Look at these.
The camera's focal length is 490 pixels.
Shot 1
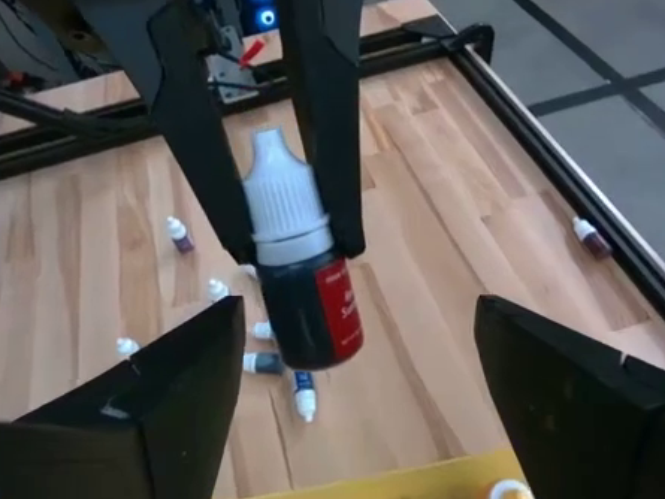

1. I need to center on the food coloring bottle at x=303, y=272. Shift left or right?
Left
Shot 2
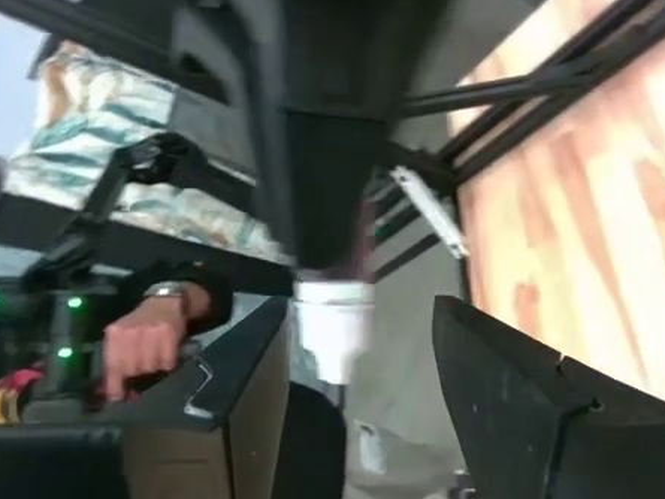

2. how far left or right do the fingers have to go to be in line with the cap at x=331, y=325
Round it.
1 cm left
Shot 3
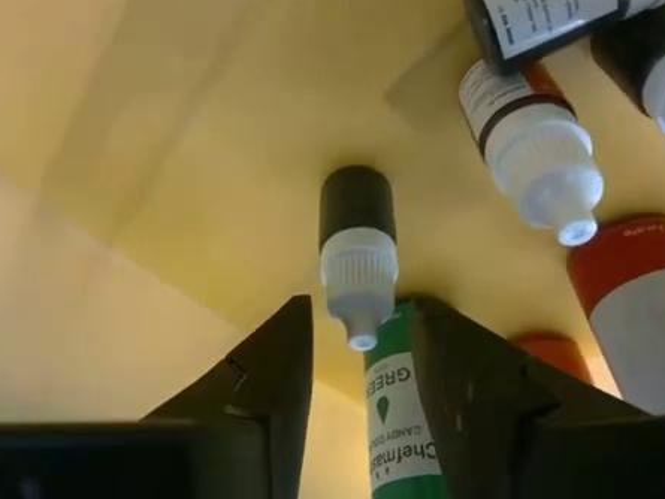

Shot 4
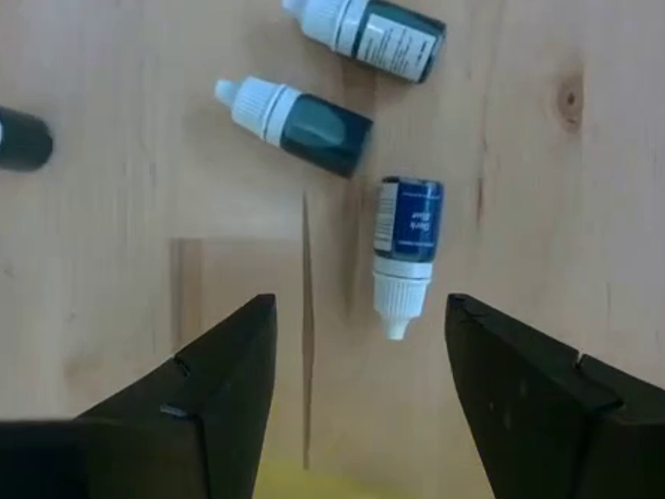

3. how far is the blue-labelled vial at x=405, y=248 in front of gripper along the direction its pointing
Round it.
3 cm
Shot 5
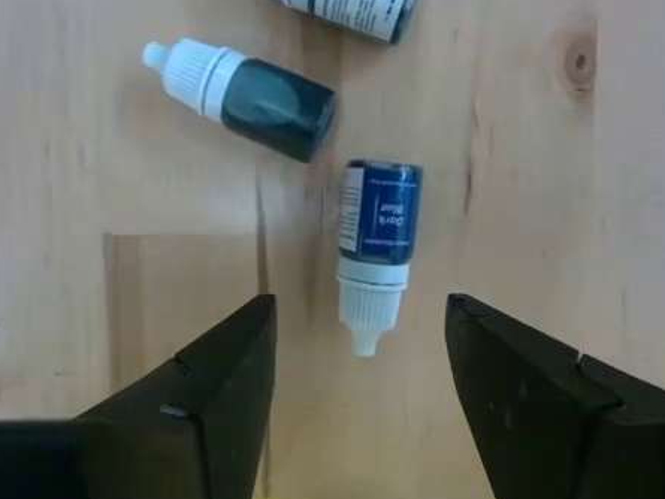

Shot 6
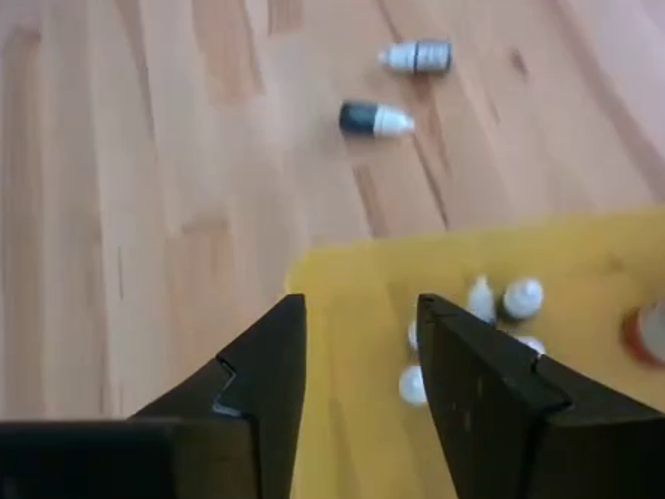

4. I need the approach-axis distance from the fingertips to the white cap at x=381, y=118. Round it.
22 cm
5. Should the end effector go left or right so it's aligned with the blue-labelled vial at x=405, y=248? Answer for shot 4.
Right
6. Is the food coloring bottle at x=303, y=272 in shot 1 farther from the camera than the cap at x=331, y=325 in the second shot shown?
No
